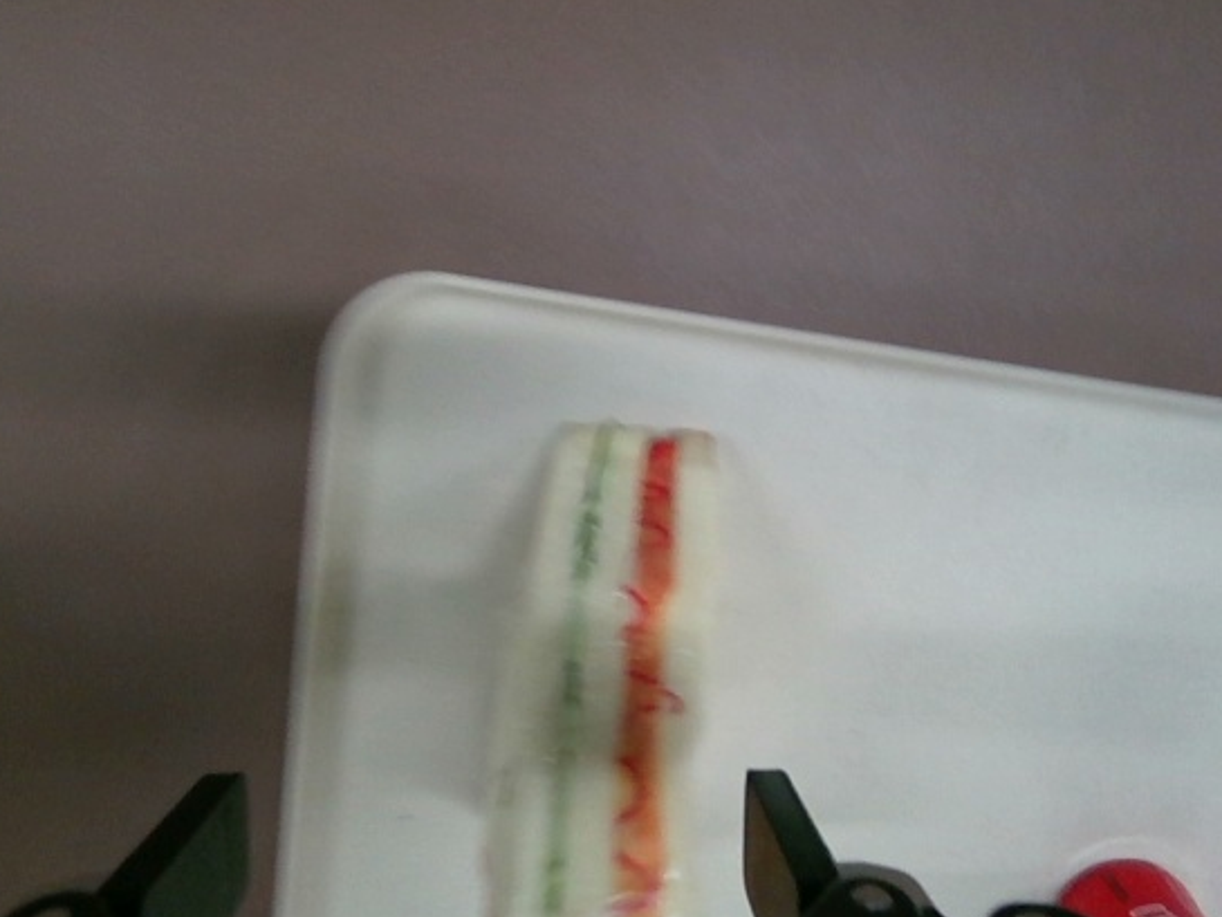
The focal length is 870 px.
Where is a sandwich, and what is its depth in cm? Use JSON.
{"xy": [613, 673], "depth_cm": 22.1}
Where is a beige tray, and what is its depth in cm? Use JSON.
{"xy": [951, 557], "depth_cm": 29.0}
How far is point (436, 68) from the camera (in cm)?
26.3
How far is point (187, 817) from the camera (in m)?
0.12
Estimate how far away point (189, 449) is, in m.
0.28
